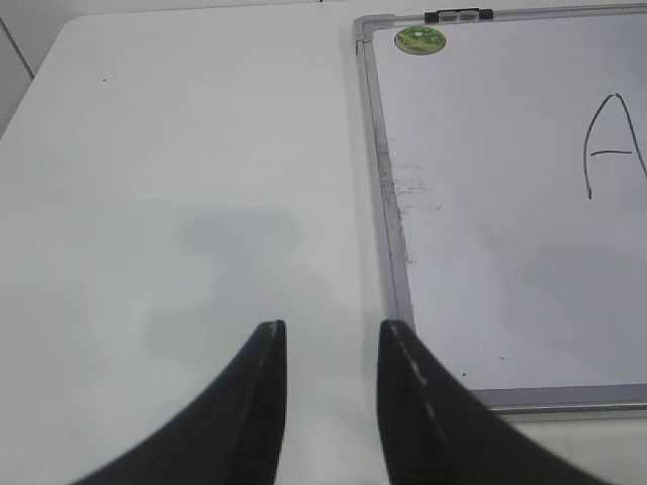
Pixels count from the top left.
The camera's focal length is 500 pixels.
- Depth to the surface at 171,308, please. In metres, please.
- That's 0.359 metres.
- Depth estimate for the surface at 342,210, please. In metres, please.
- 0.409 metres.
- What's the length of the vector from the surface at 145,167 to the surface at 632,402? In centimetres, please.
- Looks like 40.9 centimetres.
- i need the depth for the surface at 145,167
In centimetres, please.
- 44.9 centimetres, roughly.
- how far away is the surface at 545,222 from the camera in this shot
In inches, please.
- Its depth is about 15.1 inches.
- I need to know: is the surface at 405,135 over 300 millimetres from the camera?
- Yep
